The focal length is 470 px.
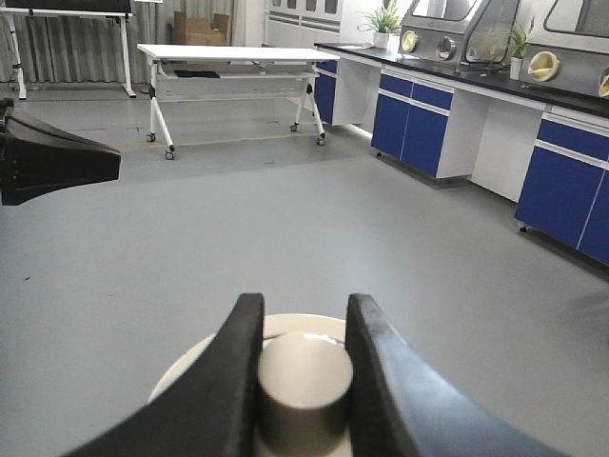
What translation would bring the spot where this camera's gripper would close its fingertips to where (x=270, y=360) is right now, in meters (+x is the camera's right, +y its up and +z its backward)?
(-0.008, -0.004, 0.012)

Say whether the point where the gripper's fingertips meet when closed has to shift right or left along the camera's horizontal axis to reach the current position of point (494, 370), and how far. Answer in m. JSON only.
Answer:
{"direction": "right", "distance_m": 0.659}

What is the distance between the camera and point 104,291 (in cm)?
190.0

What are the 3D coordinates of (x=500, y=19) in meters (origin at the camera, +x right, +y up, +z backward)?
(1.286, 1.280, -3.097)

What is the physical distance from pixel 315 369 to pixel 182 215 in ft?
8.370

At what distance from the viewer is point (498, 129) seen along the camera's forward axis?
3.068 m

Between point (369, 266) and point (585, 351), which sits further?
point (369, 266)

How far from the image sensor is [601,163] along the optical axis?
219.8 centimetres

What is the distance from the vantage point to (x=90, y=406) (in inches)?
54.41

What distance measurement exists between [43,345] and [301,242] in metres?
1.209

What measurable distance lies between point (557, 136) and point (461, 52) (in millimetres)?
991

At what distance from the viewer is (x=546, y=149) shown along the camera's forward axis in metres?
2.433

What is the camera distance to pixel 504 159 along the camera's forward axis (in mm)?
3065

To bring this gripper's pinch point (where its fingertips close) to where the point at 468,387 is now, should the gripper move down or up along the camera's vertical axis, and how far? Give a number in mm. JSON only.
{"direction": "down", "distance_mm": 542}

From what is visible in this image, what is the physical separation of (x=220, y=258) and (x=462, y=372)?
1.146 metres

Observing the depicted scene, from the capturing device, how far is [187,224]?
2.481 meters

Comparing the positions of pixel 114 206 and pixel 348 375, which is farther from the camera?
pixel 114 206

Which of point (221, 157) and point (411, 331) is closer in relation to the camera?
point (411, 331)

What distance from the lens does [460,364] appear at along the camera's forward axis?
1661 millimetres

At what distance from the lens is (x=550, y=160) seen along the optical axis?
2.427 metres

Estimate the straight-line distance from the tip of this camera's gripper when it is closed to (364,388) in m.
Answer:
0.026

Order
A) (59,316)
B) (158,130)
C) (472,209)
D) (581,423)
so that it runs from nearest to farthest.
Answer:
(581,423), (59,316), (472,209), (158,130)

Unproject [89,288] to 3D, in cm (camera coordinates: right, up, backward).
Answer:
(-87.1, -29.9, -191.4)

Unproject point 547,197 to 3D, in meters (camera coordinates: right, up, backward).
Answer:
(1.271, 0.089, -2.473)

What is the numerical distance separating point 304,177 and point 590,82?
1732mm

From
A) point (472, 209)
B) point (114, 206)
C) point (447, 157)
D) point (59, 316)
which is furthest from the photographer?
point (447, 157)

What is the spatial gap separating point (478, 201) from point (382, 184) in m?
0.634
